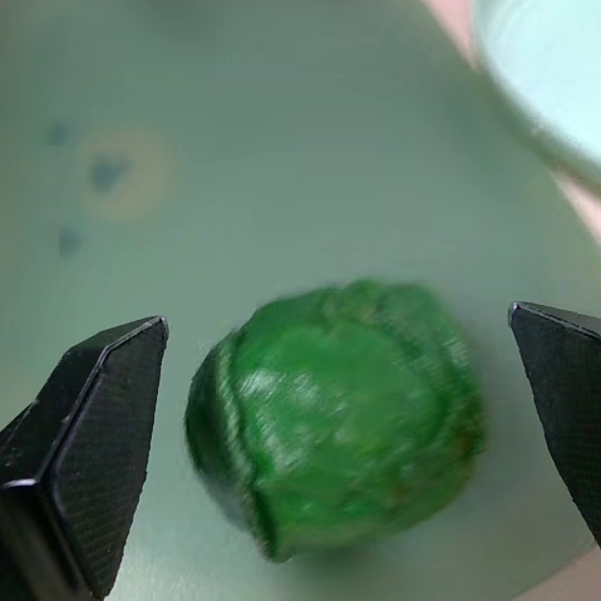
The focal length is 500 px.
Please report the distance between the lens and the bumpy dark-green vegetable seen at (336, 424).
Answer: The bumpy dark-green vegetable seen at (336, 424) sits about 9.5 centimeters away.
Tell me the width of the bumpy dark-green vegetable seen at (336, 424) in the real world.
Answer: Best guess: 6.3 centimeters.
